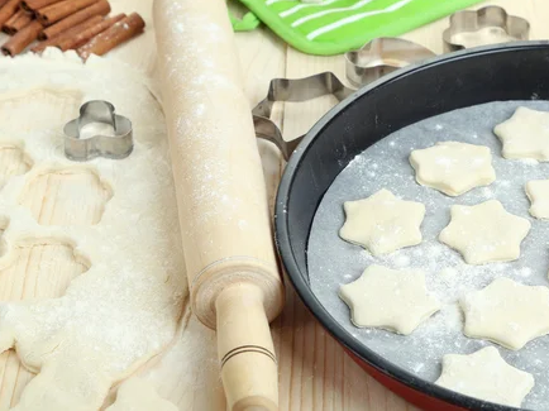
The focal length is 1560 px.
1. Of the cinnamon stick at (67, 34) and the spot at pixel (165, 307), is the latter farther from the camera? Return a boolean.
false
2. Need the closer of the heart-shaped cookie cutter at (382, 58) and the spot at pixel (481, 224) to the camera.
the spot at pixel (481, 224)
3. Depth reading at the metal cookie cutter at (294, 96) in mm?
approx. 948 mm
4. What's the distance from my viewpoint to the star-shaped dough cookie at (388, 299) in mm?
approx. 796 mm
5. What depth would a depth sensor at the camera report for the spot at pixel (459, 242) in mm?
approx. 831 mm
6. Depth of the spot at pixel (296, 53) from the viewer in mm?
approx. 1005 mm
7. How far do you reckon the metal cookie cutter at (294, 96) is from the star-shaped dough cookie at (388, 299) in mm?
approx. 195 mm
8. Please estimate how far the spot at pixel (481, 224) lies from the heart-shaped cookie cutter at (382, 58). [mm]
approx. 178 mm
